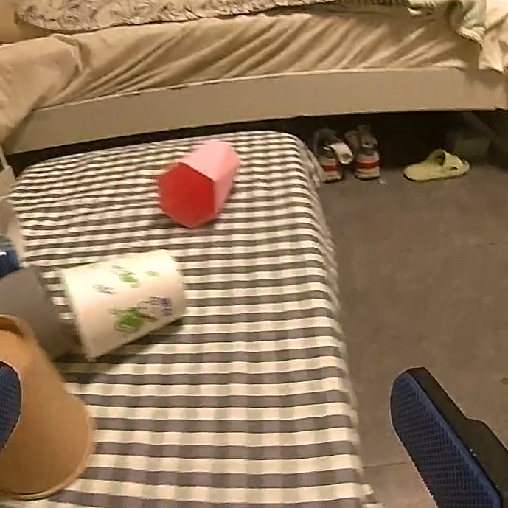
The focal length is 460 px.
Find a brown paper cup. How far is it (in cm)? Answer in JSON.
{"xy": [46, 455], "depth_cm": 22.7}
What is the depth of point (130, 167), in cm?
58.2
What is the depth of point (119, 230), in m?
0.468
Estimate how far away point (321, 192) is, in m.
1.422
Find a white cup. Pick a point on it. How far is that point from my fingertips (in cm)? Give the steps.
Where the fingertips would meet: at (211, 362), depth: about 12.9 cm
White cup: at (119, 298), depth: about 30.1 cm
Forward = object depth - fingertip depth = 30.1 - 12.9 = 17.2 cm
Right of the fingertips: about -6.0 cm
Down from the fingertips: about 0.5 cm
Total distance = sqrt(forward^2 + right^2 + down^2) = sqrt(17.2^2 + (-6.0)^2 + 0.5^2) = 18.2 cm
